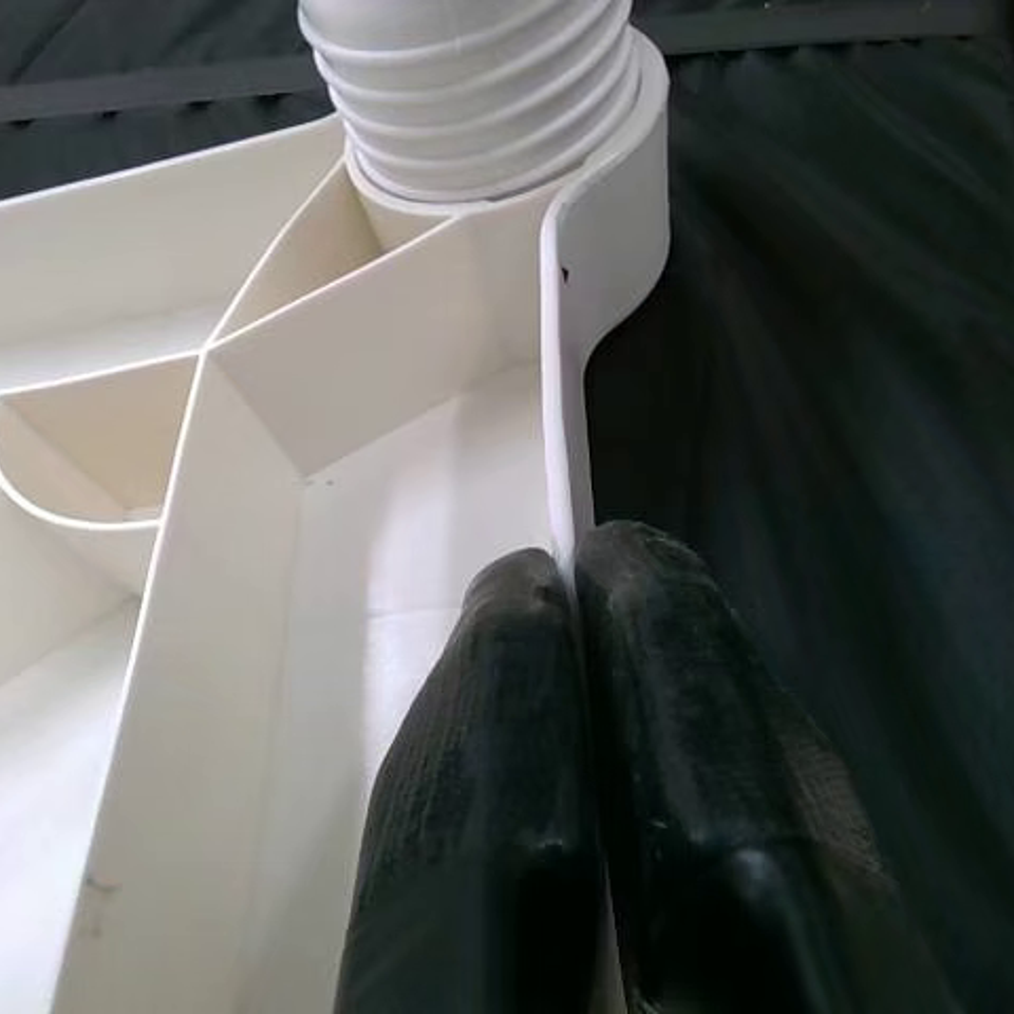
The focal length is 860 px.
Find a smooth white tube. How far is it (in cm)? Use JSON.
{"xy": [467, 100], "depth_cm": 13.3}
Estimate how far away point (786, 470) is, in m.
0.14
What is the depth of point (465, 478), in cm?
16.0
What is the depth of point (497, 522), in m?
0.15
